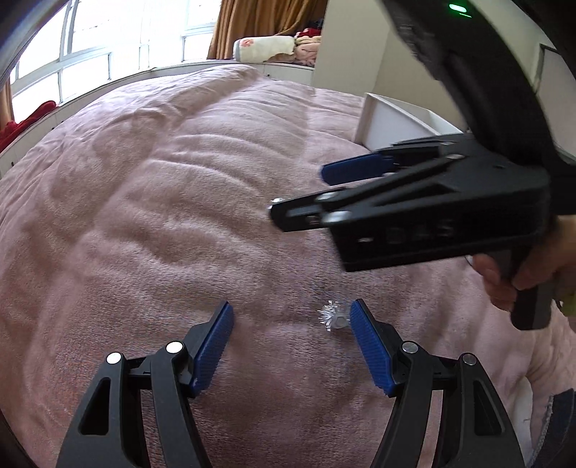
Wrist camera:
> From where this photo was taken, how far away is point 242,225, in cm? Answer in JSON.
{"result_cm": 16.6}
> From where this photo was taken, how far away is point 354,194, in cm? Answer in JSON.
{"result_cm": 7.5}
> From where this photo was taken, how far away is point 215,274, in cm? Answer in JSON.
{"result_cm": 13.4}
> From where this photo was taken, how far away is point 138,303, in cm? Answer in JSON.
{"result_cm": 10.4}
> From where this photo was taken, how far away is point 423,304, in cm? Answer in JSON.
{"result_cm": 16.2}
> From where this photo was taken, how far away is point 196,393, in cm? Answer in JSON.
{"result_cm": 6.0}
